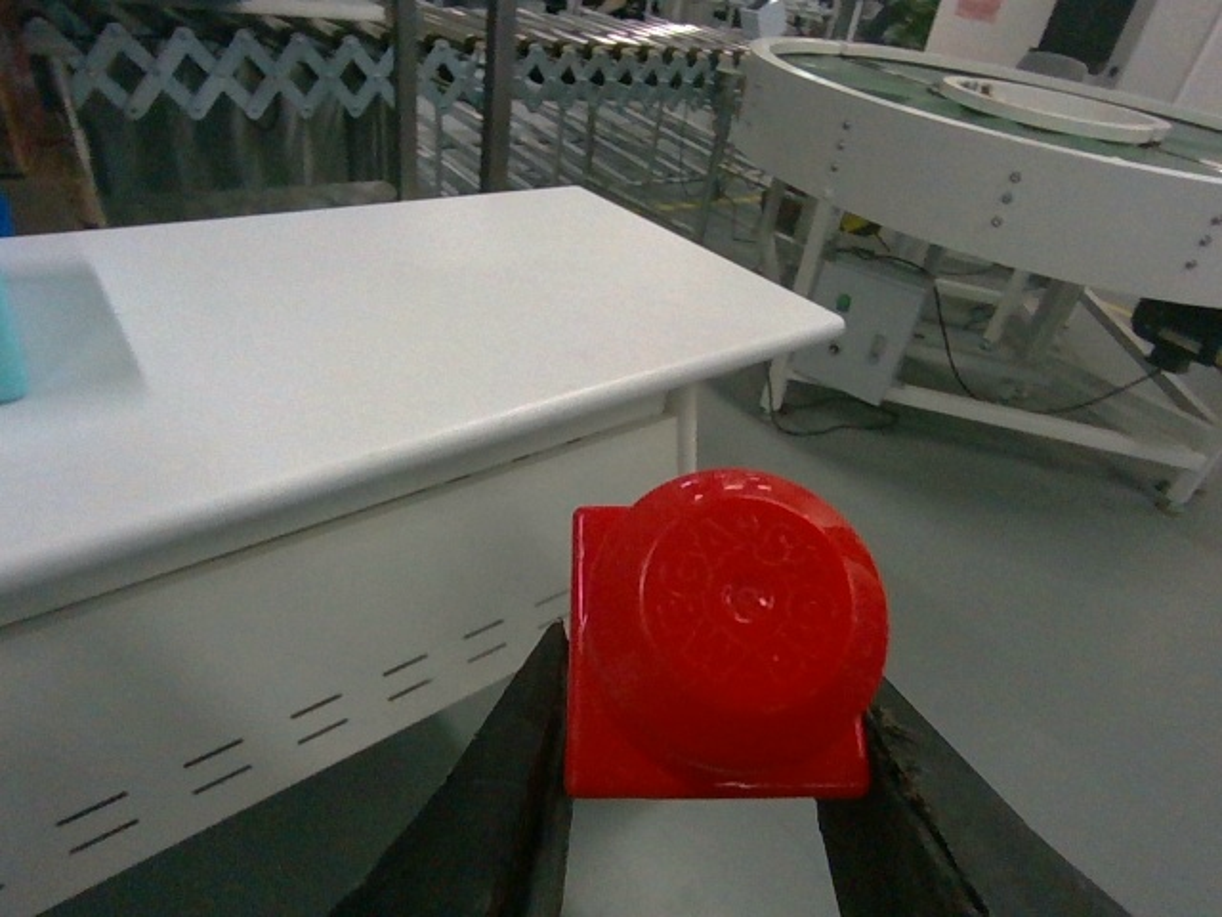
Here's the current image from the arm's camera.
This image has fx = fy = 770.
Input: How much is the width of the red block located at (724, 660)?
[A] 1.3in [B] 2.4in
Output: A
